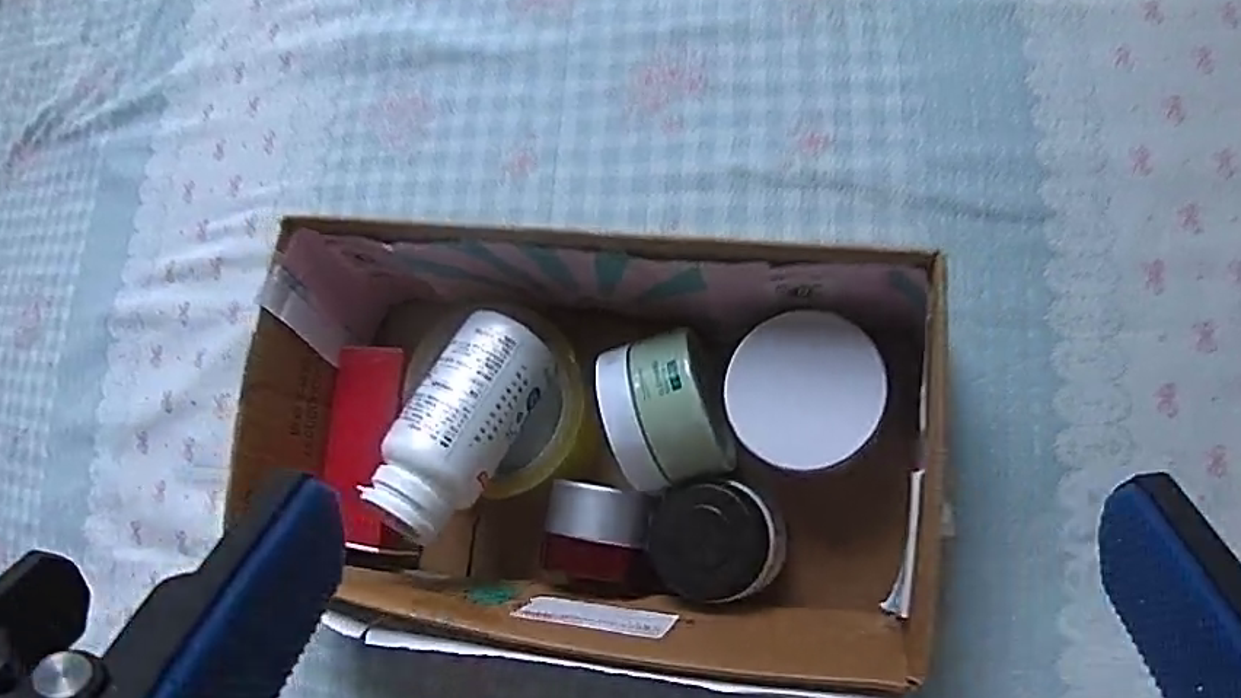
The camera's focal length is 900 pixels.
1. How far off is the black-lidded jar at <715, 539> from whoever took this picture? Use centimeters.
~36.7 centimeters
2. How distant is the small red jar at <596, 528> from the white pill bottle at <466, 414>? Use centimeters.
~7.6 centimeters
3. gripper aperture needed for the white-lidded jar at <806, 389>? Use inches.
~2.8 inches
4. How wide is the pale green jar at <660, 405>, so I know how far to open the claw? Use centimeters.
~4.9 centimeters
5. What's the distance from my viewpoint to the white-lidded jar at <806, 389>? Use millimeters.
~373 millimeters
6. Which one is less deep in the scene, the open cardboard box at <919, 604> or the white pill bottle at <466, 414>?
the open cardboard box
